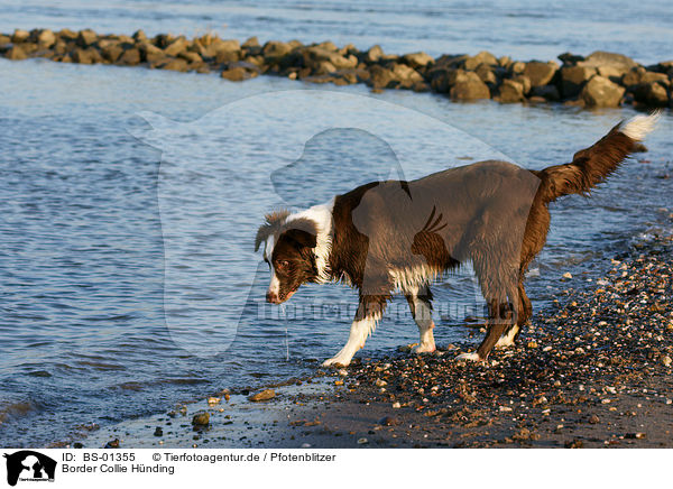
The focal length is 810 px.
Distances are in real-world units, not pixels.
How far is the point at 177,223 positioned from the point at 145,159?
4978mm

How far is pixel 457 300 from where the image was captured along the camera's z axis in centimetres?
961

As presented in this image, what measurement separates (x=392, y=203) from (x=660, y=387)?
2.67 metres

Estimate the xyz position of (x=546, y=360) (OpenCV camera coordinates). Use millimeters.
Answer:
(1852, 1022, 7094)

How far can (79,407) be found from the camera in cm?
645

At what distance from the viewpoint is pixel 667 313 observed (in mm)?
8070

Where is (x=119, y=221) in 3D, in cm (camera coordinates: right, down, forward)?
(-329, -35, 1220)

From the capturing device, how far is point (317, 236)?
23.6 ft

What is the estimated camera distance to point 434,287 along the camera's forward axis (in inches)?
394

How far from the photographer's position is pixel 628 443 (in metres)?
5.16

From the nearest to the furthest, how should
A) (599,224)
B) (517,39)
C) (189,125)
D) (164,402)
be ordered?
(164,402) → (599,224) → (189,125) → (517,39)

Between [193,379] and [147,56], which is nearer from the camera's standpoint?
[193,379]

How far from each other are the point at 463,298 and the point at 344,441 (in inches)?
175

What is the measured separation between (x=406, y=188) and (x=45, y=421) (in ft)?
11.7

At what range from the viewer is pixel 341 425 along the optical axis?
582 cm

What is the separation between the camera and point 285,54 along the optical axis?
104 feet

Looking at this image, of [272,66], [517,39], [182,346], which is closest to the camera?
[182,346]

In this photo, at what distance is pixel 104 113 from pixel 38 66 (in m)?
10.9

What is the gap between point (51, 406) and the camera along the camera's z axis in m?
6.46

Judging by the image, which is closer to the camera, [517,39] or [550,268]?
[550,268]

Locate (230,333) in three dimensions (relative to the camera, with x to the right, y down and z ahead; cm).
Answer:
(-109, 92, 831)

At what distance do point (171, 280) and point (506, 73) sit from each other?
21146mm
